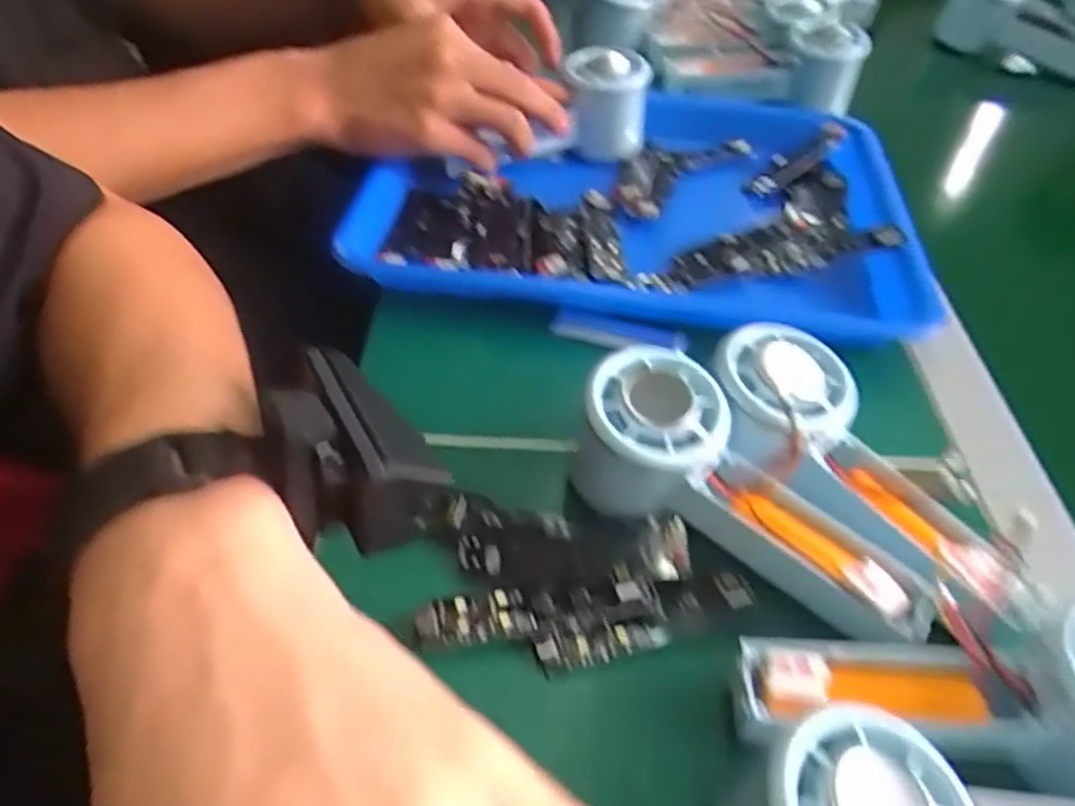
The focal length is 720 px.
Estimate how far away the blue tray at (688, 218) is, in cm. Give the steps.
Edge pixels: (334, 237), (943, 303)
True size ~ 40.5 cm
Size in pixels = sqrt((943 - 334)**2 + (303 - 237)**2) = 613 px
Depth = focal length * true size / size in pixels = 720 * 40.5 / 613 = 47.6 cm
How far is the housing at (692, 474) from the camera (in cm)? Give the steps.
Edge pixels: (579, 435), (934, 612)
True size ~ 16.3 cm
Size in pixels = sqrt((934 - 579)**2 + (612 - 435)**2) = 397 px
Depth = focal length * true size / size in pixels = 720 * 16.3 / 397 = 29.6 cm
